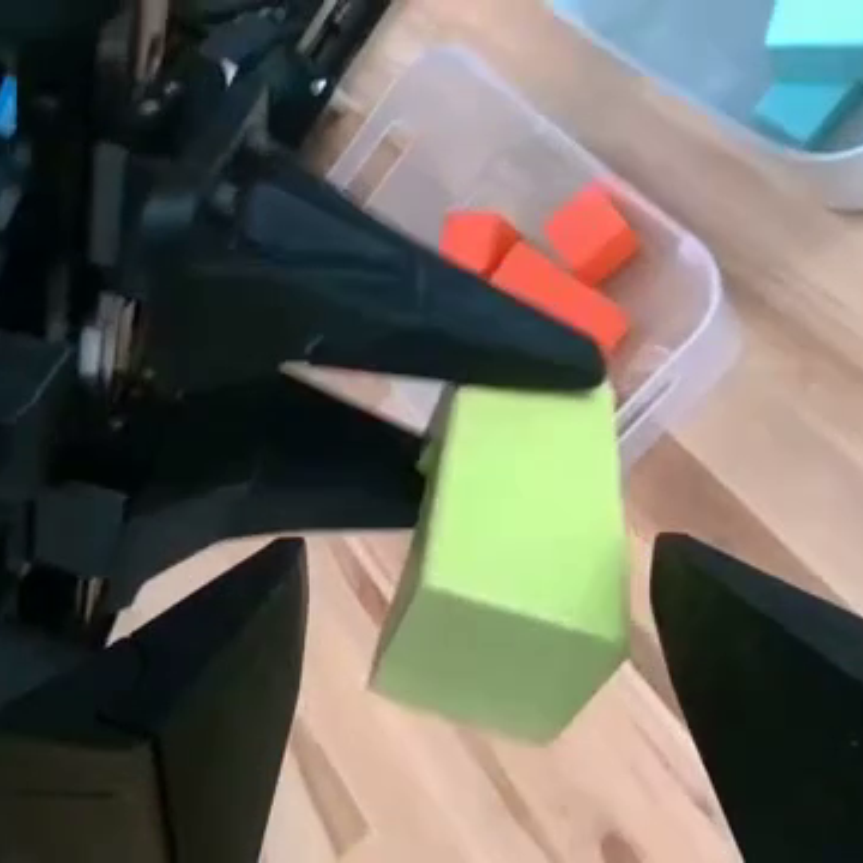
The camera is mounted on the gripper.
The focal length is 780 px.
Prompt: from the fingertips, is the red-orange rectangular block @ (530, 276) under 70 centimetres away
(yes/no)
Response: Yes.

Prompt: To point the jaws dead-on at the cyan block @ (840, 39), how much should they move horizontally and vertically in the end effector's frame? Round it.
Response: 15 centimetres right, then 9 centimetres up.

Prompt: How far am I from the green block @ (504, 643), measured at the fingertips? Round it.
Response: 1 centimetre.

